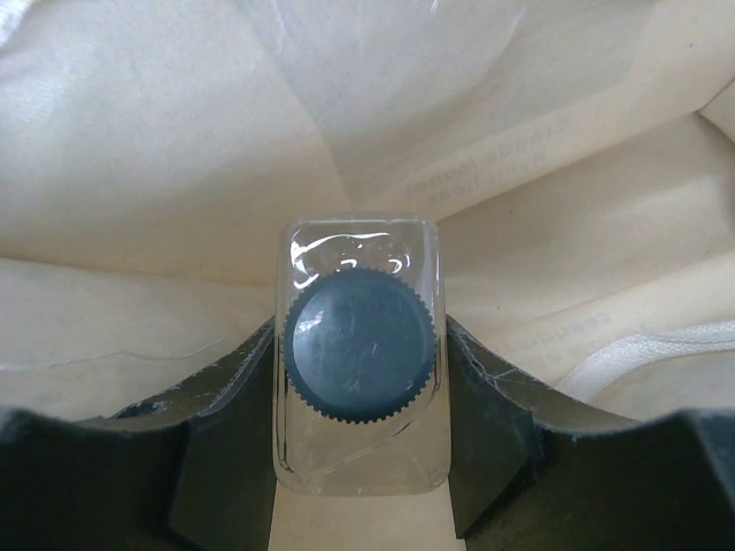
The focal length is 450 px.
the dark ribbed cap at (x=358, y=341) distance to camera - 10.0cm
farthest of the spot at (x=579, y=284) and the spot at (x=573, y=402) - the spot at (x=579, y=284)
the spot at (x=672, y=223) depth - 30.4cm
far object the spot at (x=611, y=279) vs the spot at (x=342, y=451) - the spot at (x=611, y=279)
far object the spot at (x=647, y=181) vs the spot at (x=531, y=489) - the spot at (x=647, y=181)
